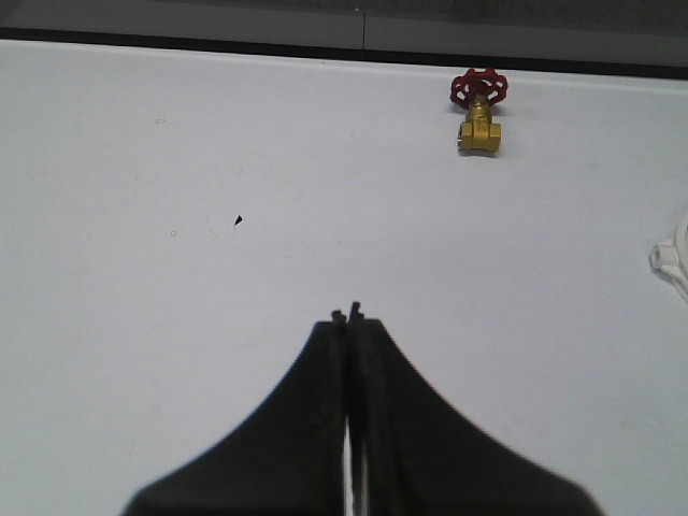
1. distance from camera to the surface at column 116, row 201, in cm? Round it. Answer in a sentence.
The surface at column 116, row 201 sits 44 centimetres from the camera.
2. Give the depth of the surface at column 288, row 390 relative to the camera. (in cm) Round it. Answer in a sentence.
The surface at column 288, row 390 lies at roughly 9 centimetres from the camera.
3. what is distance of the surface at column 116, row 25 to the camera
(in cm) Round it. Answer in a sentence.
Seen from the camera, the surface at column 116, row 25 lies at a depth of 58 centimetres.
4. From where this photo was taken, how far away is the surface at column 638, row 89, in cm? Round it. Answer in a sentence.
The estimated depth of the surface at column 638, row 89 from the camera is 53 centimetres.
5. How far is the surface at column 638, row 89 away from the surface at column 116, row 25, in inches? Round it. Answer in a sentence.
Going straight from the surface at column 638, row 89 to the surface at column 116, row 25 covers 22 inches.
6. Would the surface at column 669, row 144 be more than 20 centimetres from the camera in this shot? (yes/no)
yes
